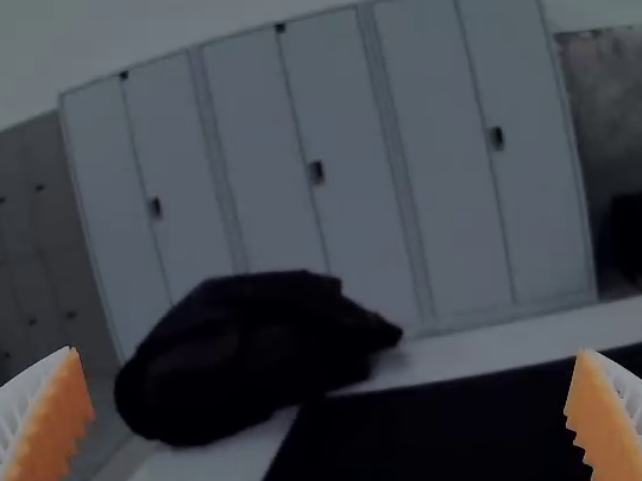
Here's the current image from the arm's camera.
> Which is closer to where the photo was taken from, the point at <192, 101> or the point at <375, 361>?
point at <375, 361>
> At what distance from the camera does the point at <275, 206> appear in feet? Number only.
12.0
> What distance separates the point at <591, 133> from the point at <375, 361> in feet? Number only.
10.3
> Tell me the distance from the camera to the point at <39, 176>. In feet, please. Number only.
12.9
